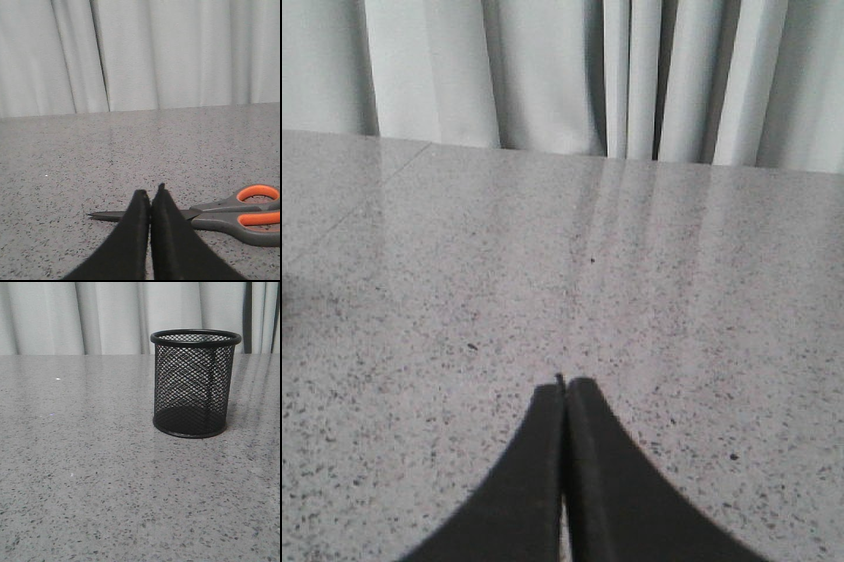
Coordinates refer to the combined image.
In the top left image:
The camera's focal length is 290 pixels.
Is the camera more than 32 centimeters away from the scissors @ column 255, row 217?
no
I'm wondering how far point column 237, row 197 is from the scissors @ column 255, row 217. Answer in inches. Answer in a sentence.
A straight line from the scissors @ column 255, row 217 to point column 237, row 197 would be 1.2 inches long.
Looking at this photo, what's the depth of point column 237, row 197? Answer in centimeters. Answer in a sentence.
Measured from the camera, point column 237, row 197 is 27.7 centimeters away.
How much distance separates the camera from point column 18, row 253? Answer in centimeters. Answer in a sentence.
Seen from the camera, point column 18, row 253 lies at a depth of 24.6 centimeters.
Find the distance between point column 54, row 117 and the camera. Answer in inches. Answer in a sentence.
Point column 54, row 117 lies at roughly 23.8 inches from the camera.
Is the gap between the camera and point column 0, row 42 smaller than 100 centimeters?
yes
